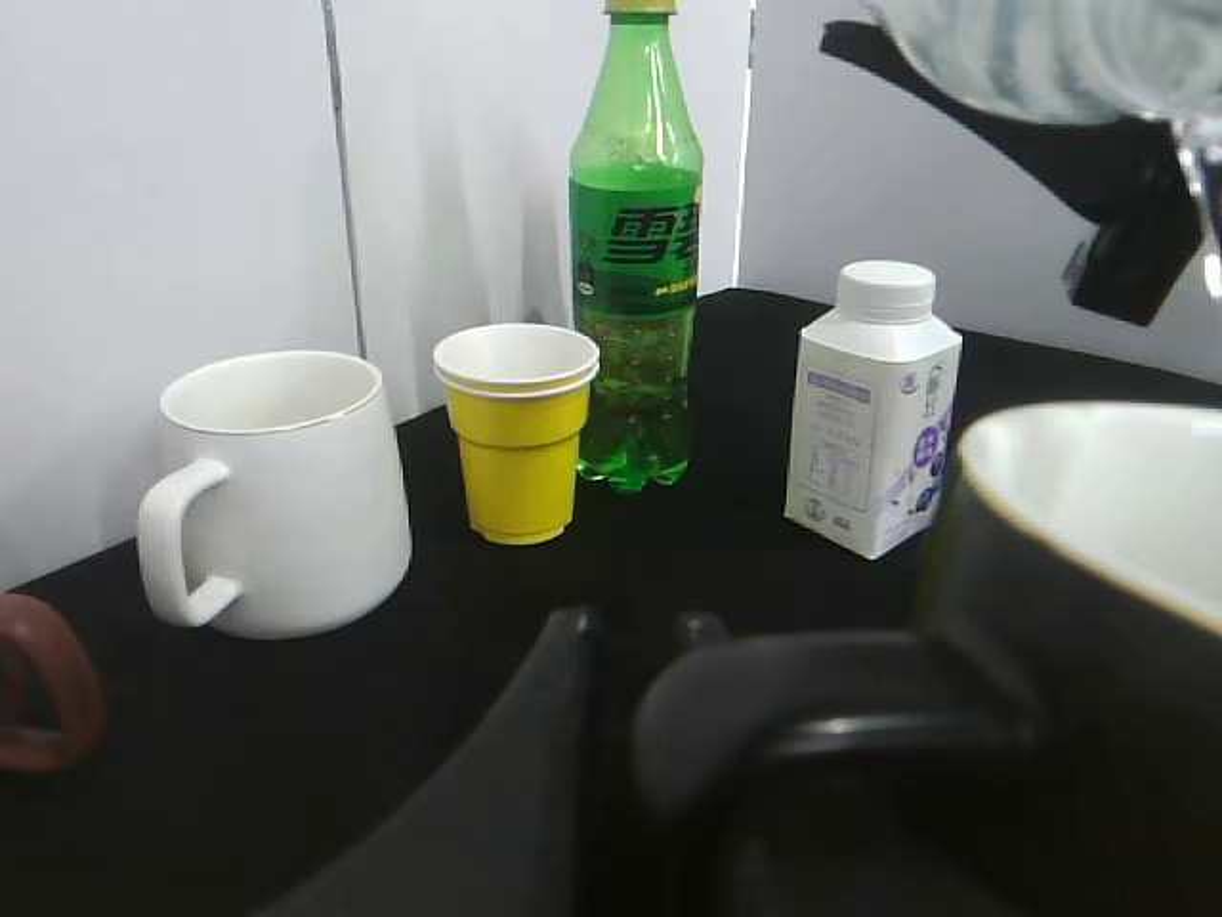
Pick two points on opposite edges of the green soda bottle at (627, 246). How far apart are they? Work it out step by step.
Actual size ≈ 5.9 cm
Edges: (571, 246), (697, 246)
Size in the image = 697 - 571 = 126 px
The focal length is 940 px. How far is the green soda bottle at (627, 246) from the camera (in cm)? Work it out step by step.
Distance = focal length * actual size / size in the image = 940 * 5.9 / 126 = 44.0 cm
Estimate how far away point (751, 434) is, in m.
0.540
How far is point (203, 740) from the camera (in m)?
0.307
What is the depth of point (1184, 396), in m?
0.615
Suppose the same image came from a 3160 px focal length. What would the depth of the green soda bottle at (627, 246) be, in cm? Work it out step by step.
Distance = focal length * actual size / size in the image = 3160 * 5.9 / 126 = 148.0 cm
